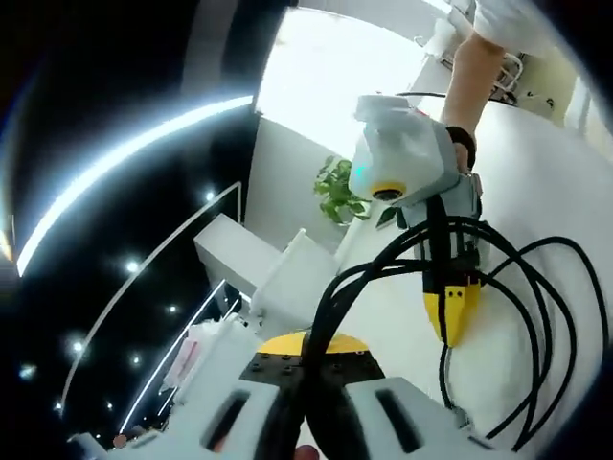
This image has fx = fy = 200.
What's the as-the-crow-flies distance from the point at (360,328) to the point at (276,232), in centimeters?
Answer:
405
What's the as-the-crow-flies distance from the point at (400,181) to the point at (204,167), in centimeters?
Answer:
307
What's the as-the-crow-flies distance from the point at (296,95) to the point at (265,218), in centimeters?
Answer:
259
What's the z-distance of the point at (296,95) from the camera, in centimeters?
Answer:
224
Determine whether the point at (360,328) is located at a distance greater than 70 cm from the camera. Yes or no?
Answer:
no
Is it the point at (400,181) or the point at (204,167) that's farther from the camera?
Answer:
point at (204,167)
